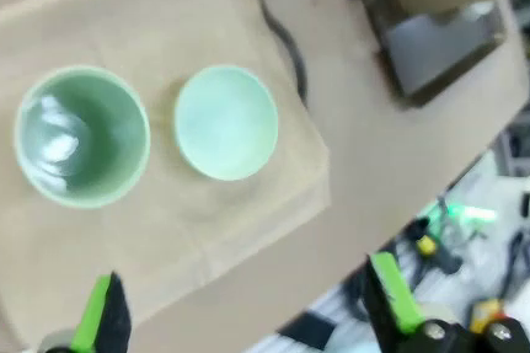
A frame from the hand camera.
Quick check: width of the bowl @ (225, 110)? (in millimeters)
around 107 millimeters
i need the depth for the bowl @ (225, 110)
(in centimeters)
around 46.9 centimeters
